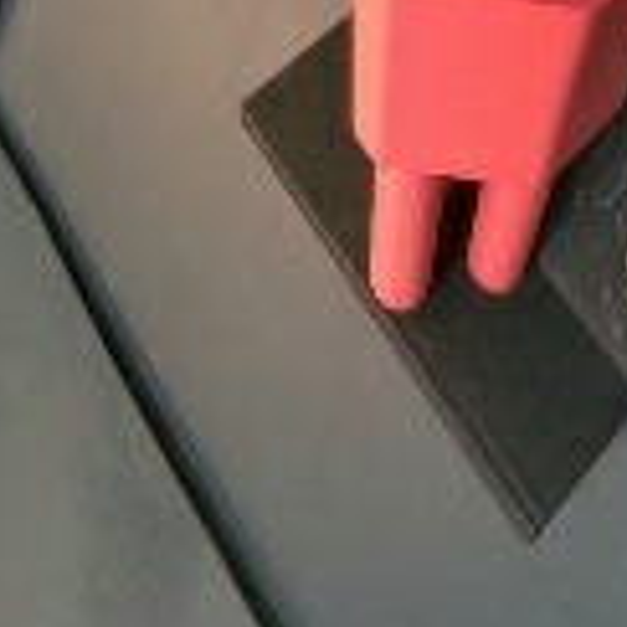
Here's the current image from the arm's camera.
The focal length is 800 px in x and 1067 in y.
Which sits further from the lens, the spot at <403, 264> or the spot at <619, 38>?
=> spot at <403, 264>
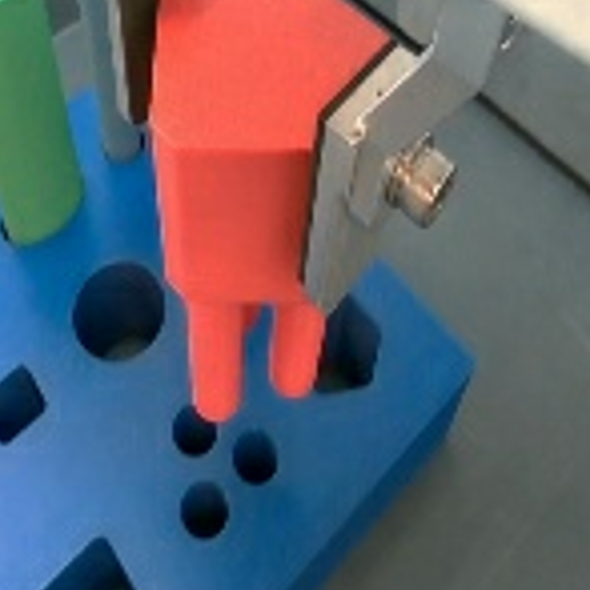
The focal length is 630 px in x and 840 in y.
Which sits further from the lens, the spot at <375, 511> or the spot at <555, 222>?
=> spot at <555, 222>
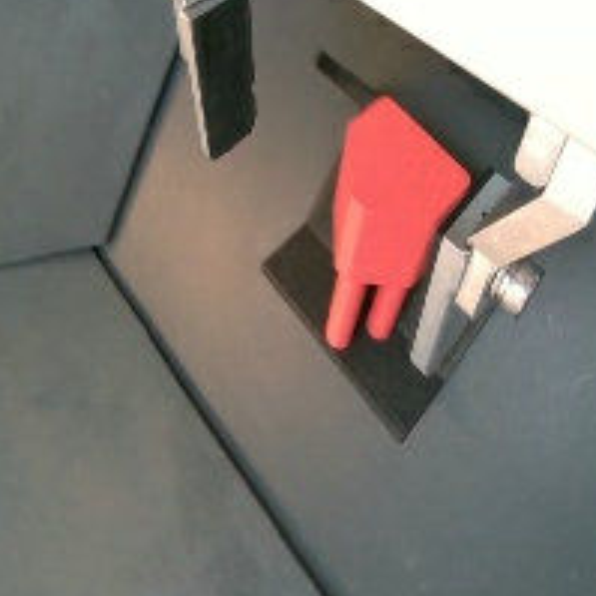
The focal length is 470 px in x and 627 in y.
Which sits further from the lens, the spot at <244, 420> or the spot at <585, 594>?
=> spot at <244, 420>
